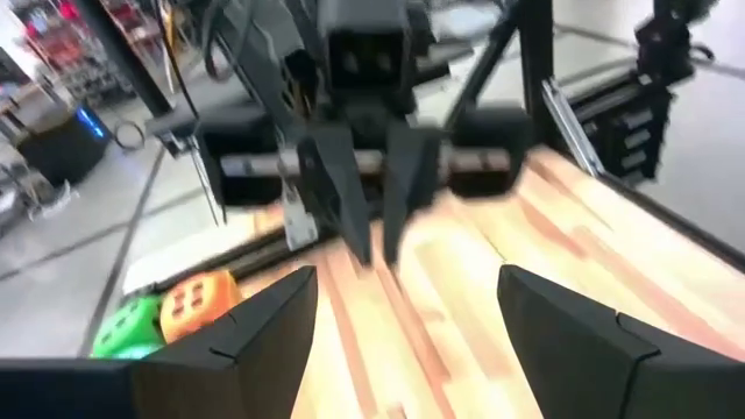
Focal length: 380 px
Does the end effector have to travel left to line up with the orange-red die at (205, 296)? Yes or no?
yes
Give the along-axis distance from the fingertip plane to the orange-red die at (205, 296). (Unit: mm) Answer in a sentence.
In the pointing direction, the distance still to close between the jaws and the orange-red die at (205, 296) is 304 millimetres.
